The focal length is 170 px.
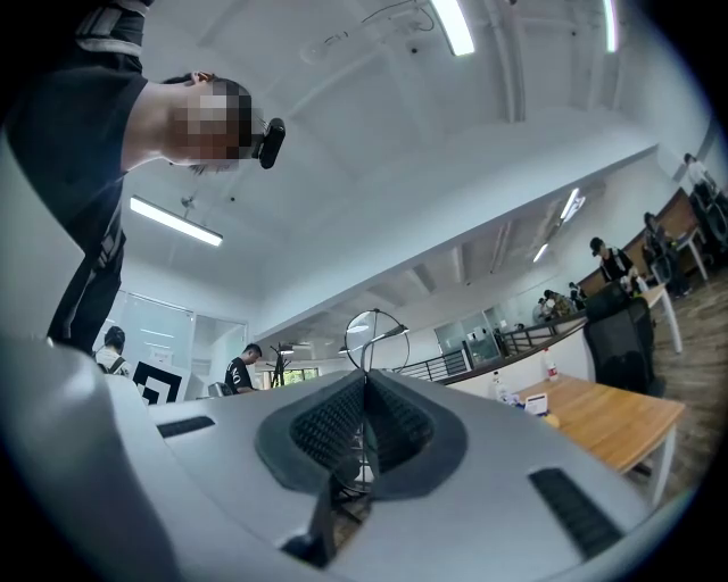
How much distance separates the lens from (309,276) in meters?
2.39

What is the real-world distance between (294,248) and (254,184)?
120.9 centimetres

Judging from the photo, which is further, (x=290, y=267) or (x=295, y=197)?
(x=290, y=267)

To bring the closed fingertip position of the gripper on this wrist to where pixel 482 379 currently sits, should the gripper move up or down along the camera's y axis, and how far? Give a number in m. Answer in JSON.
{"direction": "down", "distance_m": 0.593}

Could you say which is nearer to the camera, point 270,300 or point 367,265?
point 367,265

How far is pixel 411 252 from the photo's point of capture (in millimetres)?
1650

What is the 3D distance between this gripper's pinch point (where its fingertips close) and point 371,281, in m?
1.79

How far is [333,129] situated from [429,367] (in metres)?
7.09

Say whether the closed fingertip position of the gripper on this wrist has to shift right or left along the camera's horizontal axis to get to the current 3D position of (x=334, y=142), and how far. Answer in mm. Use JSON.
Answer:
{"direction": "left", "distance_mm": 379}

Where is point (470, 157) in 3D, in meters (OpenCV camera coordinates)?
(1.254, -1.557, 1.562)

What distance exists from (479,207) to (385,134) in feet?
5.08

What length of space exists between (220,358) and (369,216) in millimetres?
4505

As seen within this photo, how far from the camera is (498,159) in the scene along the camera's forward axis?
53.71 inches

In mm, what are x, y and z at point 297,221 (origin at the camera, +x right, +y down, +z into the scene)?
(-1147, -1132, 2694)

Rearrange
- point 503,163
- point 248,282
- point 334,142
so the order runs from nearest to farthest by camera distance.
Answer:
point 503,163, point 334,142, point 248,282

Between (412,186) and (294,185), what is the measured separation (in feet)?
5.39

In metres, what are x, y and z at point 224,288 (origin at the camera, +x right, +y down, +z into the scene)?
(-2.557, 0.007, 2.617)

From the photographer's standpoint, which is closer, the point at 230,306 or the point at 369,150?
the point at 369,150

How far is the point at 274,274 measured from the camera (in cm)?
297.9

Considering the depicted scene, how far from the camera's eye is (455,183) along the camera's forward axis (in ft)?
5.23

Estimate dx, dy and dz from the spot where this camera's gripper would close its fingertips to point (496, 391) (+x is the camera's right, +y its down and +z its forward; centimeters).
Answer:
(84.3, 61.0, 72.9)

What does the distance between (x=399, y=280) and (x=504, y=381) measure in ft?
14.34

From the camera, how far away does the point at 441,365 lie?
5.68 meters

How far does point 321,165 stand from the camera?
202.7 cm

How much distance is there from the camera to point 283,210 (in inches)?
96.71

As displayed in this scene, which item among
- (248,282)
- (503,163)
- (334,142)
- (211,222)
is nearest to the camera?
(503,163)

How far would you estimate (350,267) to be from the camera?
2.01 meters
